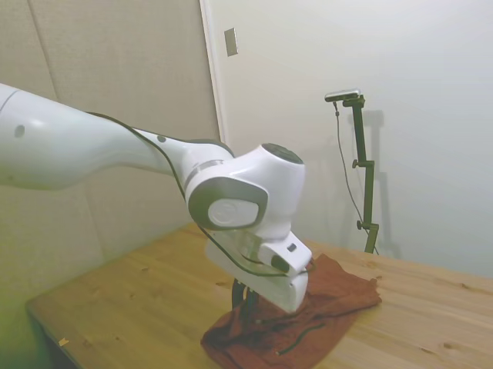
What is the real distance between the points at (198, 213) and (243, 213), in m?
0.06
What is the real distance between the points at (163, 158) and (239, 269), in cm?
23.3
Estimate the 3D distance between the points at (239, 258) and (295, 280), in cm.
11.3
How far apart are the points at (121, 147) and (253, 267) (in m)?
0.29
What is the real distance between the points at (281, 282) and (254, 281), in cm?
5.3
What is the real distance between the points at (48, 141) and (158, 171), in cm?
18.9
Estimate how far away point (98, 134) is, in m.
0.38
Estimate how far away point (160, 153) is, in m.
0.47
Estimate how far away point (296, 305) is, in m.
0.48
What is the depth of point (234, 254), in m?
0.54
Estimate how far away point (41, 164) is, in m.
0.32
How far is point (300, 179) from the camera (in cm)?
44.5
